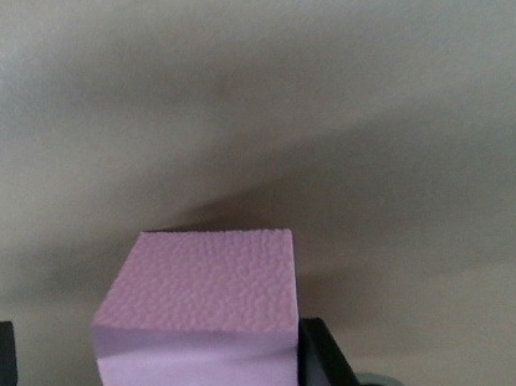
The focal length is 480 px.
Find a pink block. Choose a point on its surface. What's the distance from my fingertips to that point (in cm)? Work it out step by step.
Where the fingertips would meet: pixel (157, 327), depth ≈ 16.4 cm
Pink block: pixel (195, 320), depth ≈ 13.3 cm
Ahead = object depth − fingertip depth = 13.3 − 16.4 = -3.1 cm
Right of the fingertips ≈ 1.3 cm
Down from the fingertips ≈ -1.3 cm
Total distance = √(ahead² + right² + down²) = √((-3.1)² + 1.3² + (-1.3)²) = 3.6 cm
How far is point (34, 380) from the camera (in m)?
0.226
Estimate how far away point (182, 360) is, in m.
0.133
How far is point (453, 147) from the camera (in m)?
0.158
